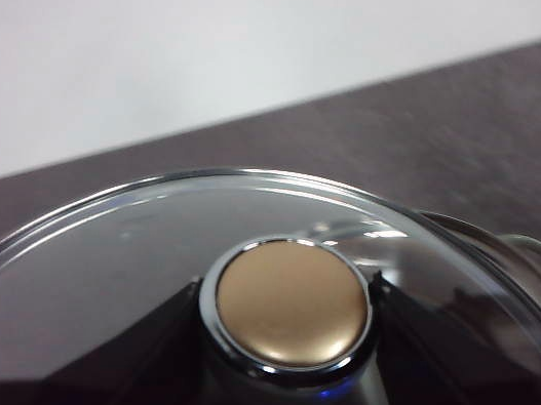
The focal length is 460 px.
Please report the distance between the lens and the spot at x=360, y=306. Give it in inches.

4.3 inches

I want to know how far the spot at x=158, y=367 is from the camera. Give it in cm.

9.2 centimetres

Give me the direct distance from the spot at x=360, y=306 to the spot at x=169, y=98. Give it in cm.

69.6 centimetres

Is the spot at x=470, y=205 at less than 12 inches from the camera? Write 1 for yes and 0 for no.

0

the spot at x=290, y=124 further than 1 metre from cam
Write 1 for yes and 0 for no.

0

